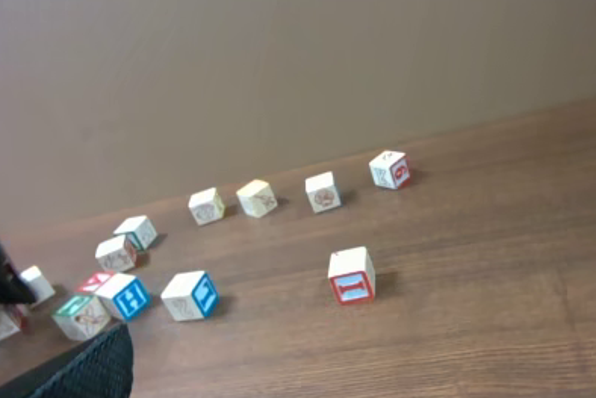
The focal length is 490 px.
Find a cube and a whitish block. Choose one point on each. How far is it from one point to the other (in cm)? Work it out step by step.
Cube: pixel (351, 276), depth ~ 37.6 cm
Whitish block: pixel (257, 199), depth ~ 55.1 cm
Gap in the image plane ~ 12.2 cm
Depth gap = 55.1 - 37.6 = 17.5 cm
Straight-line distance = sqrt(gap in the image plane**2 + depth gap**2) = sqrt(12.2**2 + 17.5**2) = 21.3 cm
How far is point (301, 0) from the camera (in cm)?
55.6
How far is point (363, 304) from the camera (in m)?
0.379
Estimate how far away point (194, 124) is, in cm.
63.7
